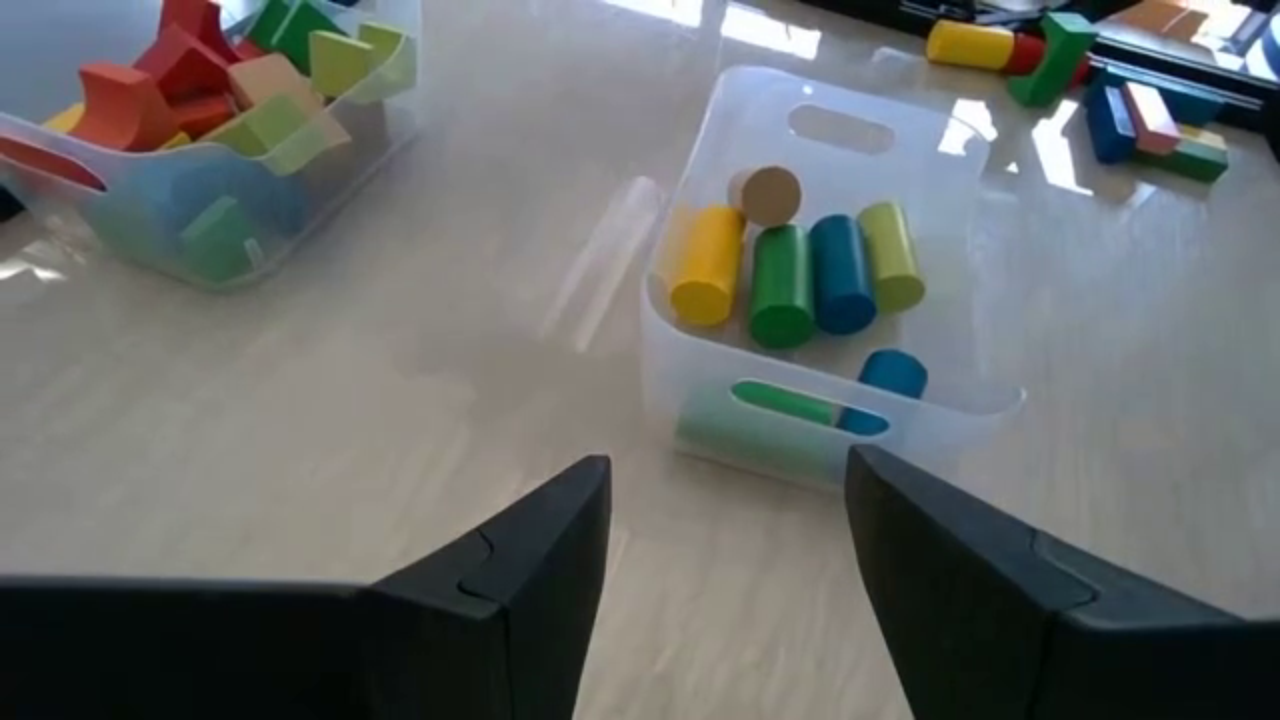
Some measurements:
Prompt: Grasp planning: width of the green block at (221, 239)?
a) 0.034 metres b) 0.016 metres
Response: a

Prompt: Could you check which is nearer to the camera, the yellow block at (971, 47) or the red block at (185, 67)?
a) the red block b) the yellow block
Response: a

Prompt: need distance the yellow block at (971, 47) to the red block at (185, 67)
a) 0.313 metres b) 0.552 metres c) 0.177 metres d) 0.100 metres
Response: b

